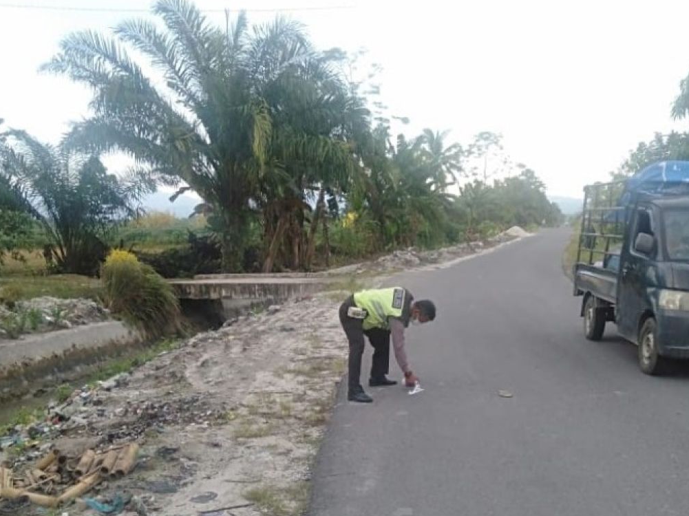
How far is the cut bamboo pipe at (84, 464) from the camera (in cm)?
555.9
